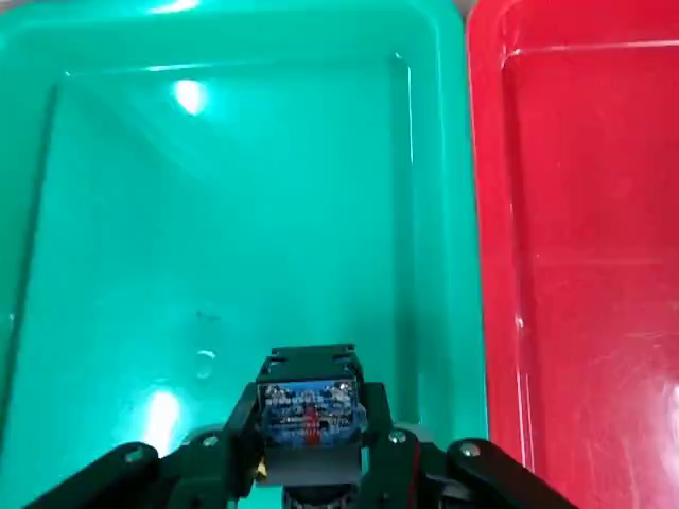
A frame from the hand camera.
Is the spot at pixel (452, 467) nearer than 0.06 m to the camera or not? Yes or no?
no
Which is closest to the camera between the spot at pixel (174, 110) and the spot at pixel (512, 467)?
spot at pixel (512, 467)
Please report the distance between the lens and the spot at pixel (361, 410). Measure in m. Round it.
0.13
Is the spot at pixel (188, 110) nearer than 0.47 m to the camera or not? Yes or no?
yes
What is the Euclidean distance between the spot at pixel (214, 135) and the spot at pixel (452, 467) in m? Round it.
0.20
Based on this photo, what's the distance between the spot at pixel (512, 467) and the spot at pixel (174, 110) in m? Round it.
0.24
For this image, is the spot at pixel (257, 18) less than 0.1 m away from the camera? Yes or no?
no
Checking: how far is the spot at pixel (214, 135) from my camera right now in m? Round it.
0.23
